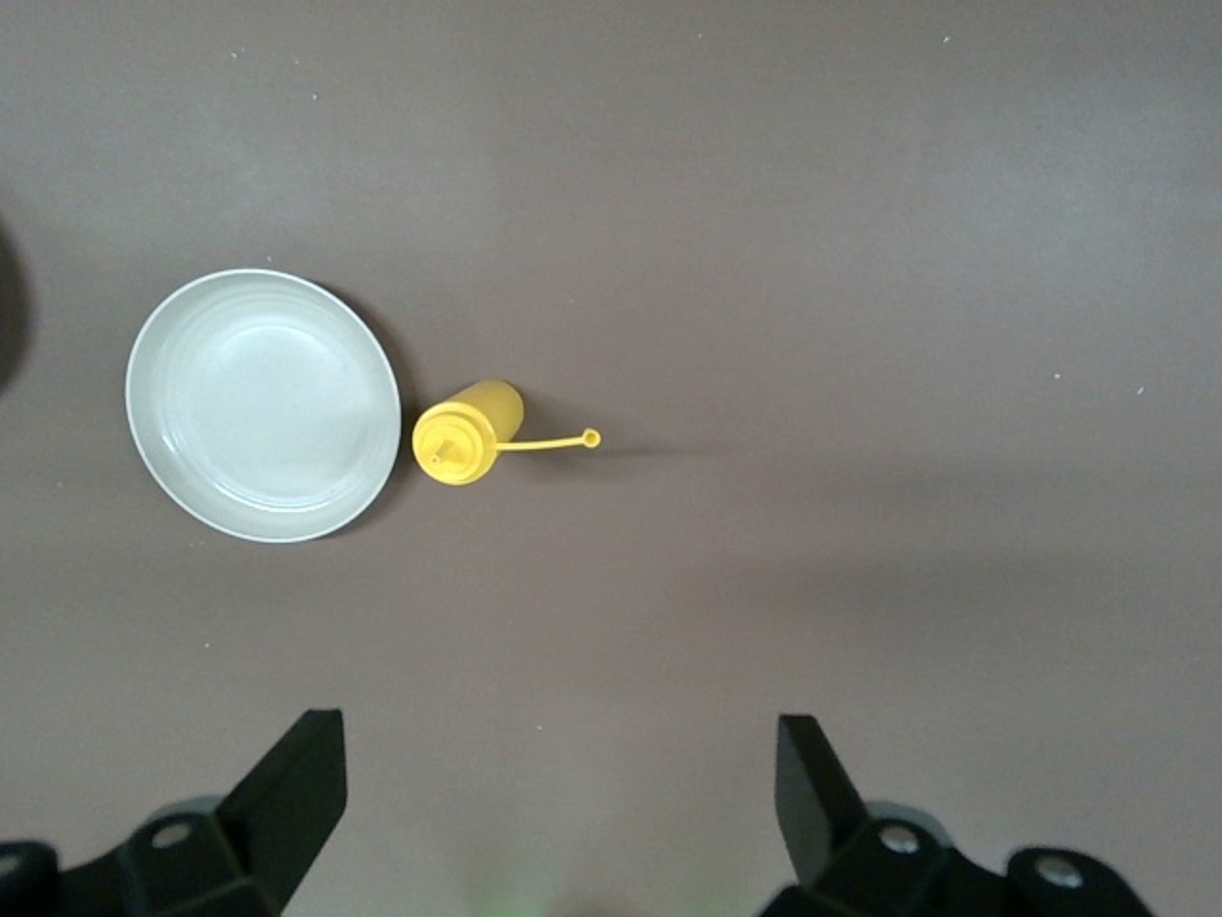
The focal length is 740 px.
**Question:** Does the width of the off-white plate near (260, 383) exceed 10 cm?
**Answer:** yep

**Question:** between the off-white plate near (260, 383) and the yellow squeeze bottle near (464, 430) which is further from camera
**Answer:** off-white plate

